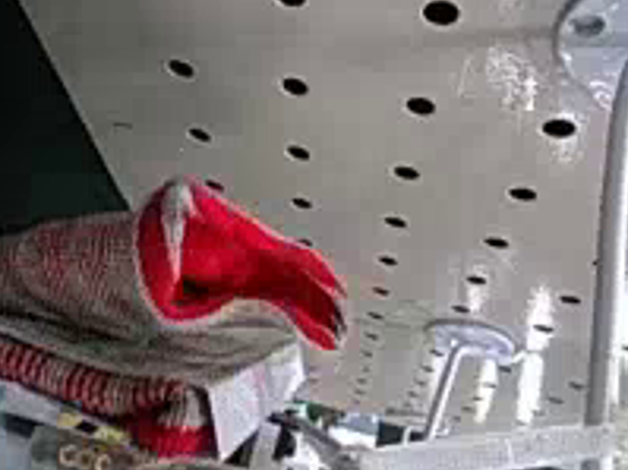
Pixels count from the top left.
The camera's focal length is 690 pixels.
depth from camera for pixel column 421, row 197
approx. 202 millimeters
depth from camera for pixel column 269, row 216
approx. 236 millimeters
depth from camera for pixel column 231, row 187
approx. 223 millimeters
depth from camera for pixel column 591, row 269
approx. 219 millimeters
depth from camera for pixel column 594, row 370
approx. 110 millimeters
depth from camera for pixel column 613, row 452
approx. 103 millimeters
